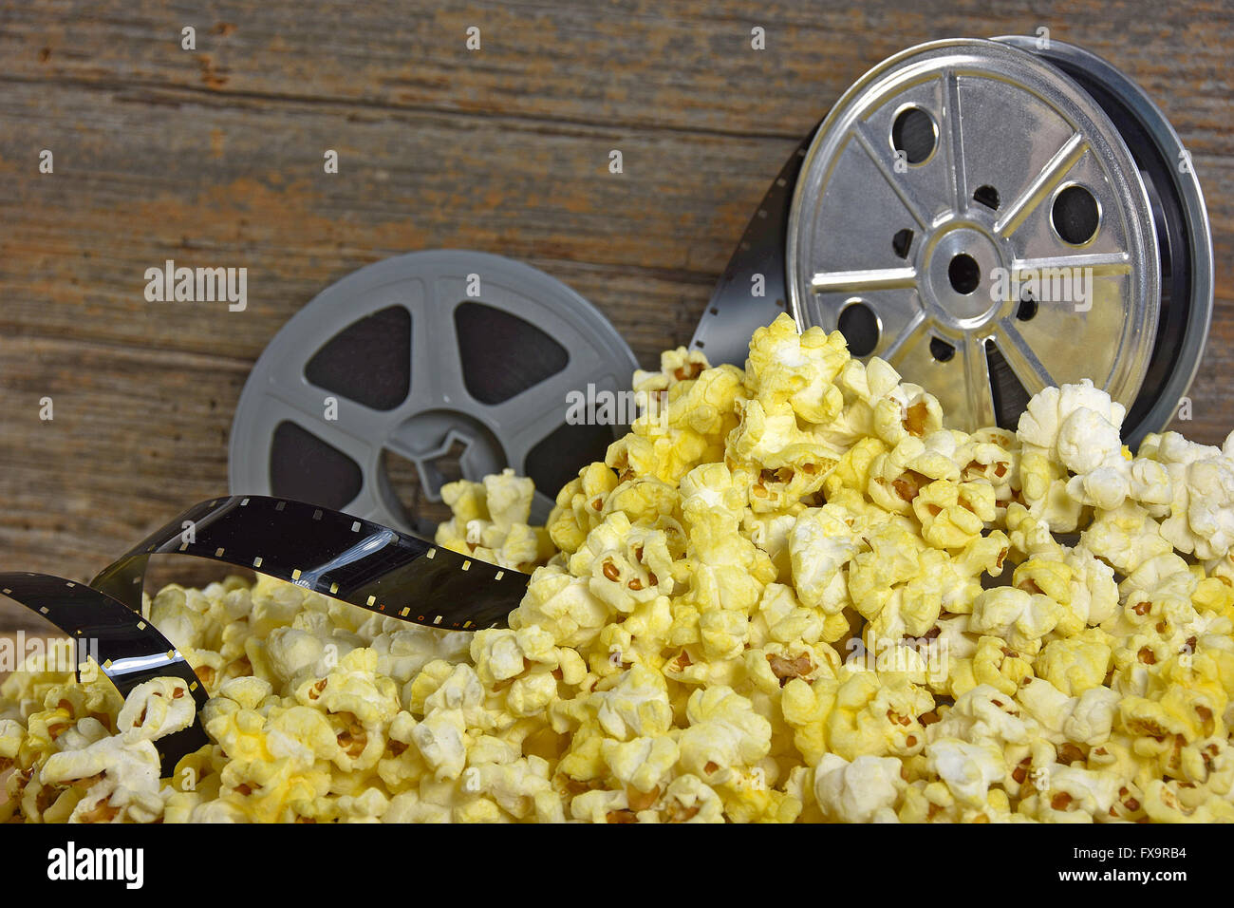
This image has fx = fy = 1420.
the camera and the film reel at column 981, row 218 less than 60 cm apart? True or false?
True.

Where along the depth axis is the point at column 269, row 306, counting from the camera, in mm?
418 mm.

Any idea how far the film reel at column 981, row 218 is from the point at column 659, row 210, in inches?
4.3 in.

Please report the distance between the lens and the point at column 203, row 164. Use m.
0.412 m.

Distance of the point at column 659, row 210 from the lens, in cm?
40.0 cm.

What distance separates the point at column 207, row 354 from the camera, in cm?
42.5 cm.

